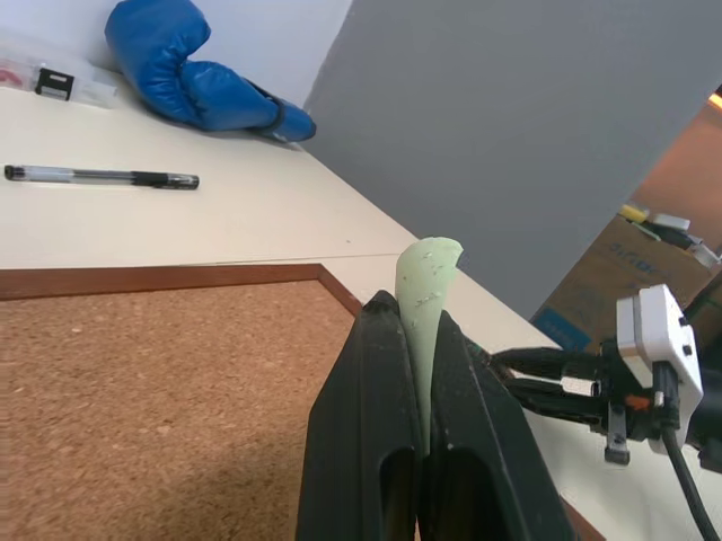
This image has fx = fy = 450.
Compute the depth of the note at pixel (426,283) in camera coordinates. Give it in centimeters. Roughly is fine. Use a full sentence. Answer: Seen from the camera, the note at pixel (426,283) lies at a depth of 8 cm.
What's the range from the camera to point (159,475) (centimeters)? Roughly is fine. Use a full sentence. Answer: The depth of point (159,475) is 15 cm.
Quick one: point (62,428) or point (181,284), which is farther out from the camera? Use a full sentence. Answer: Of point (181,284) and point (62,428), the one farther from the camera is point (181,284).
does point (431,366) sit closer to the lens than point (147,510) does Answer: yes
Determine whether point (402,231) is positioned at a distance of less than 30 cm from the camera. Answer: no
Checking: how far is point (68,453) from my camera right now (centimeters)? Roughly is fine. Use a full sentence. Answer: The estimated depth of point (68,453) from the camera is 14 cm.
Tell me how far it is between point (159,475) and the note at pixel (426,283). Give it in centimeters. Roughly is fine. Use a full sentence. Answer: Measured point to point, point (159,475) and the note at pixel (426,283) are 12 cm apart.
